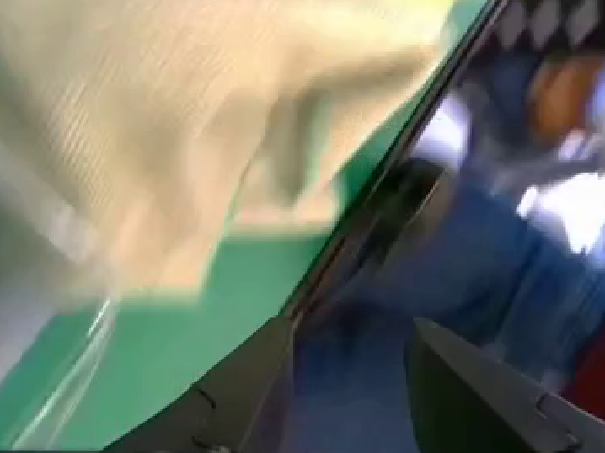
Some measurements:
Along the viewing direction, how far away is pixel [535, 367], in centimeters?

71.7 cm

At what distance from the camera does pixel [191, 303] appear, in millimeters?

316 mm

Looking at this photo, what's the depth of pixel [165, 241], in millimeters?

217 mm

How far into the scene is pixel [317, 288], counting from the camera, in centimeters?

38.3 cm

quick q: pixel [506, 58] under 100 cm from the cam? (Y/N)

Y

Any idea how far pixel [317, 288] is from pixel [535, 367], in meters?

0.467 m

